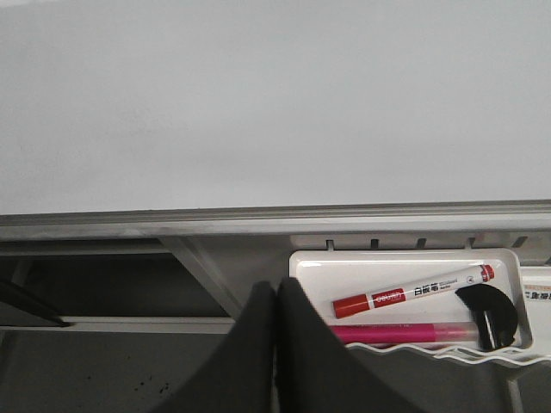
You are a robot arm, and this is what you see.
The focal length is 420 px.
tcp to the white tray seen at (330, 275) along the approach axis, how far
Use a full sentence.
The axial distance from the jaws to the white tray seen at (330, 275) is 25.1 centimeters.
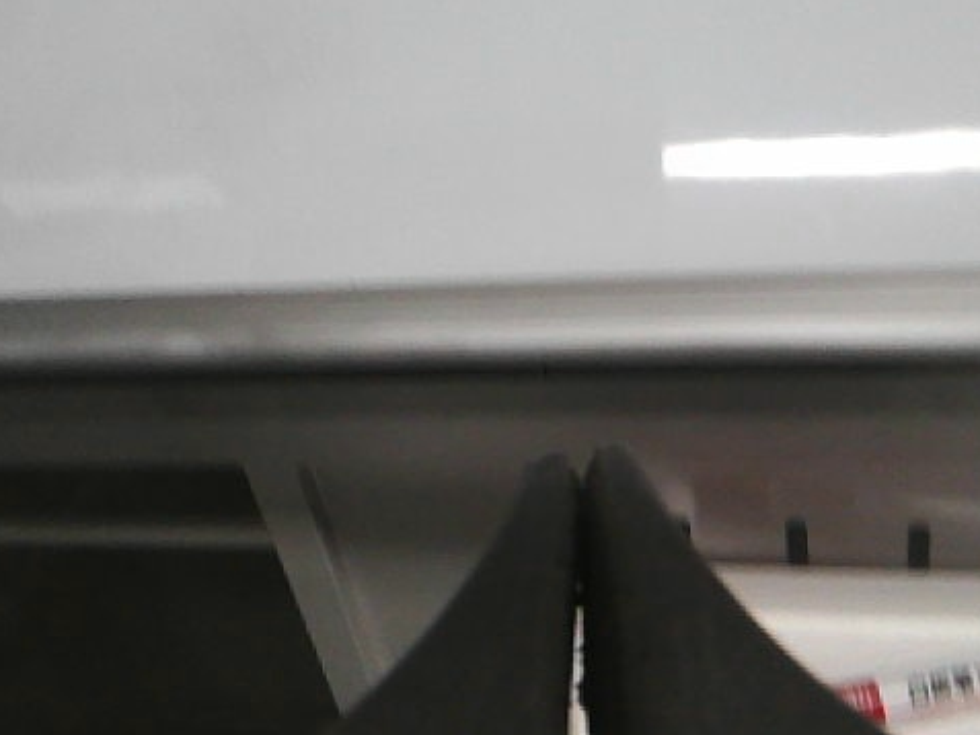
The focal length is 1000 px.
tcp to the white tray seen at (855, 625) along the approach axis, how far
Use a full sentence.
The axial distance from the jaws to the white tray seen at (855, 625) is 18.6 centimeters.
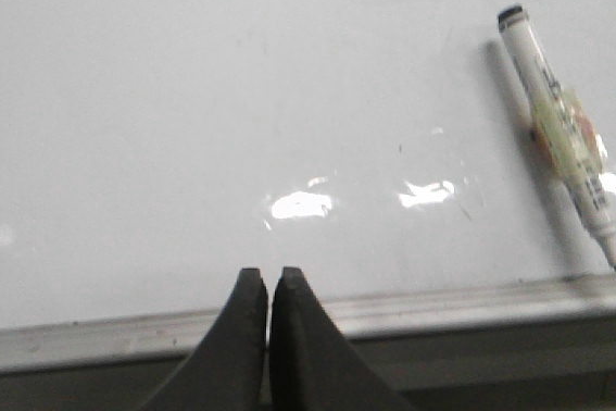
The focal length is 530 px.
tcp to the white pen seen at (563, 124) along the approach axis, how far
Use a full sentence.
The axial distance from the jaws to the white pen seen at (563, 124) is 15.0 centimeters.
